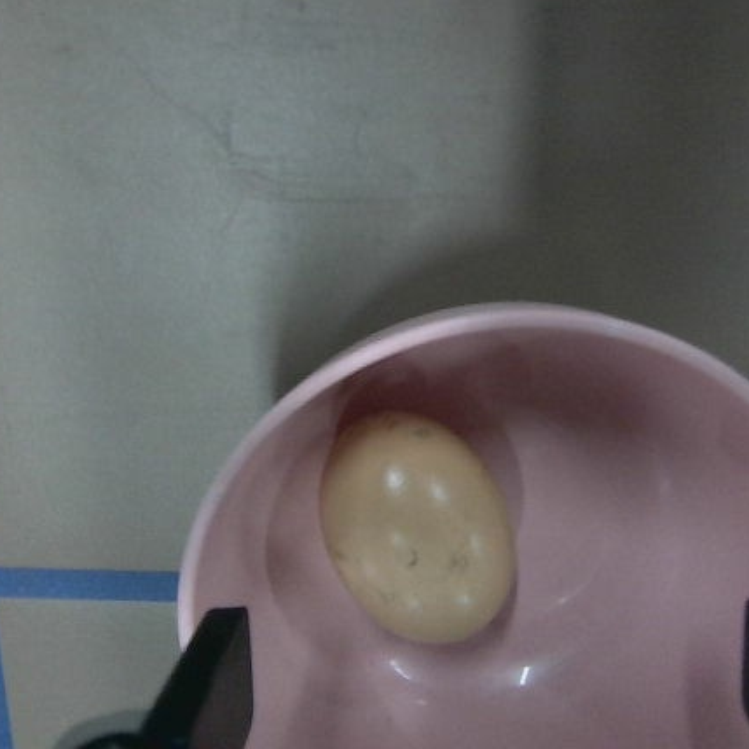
Q1. Reply with right or left: which side of the small pink bowl at (669, 500) is the egg on in the image?
A1. Left

Q2. Would the egg be too wide for fingers opened to 9.5 cm?
A2. No

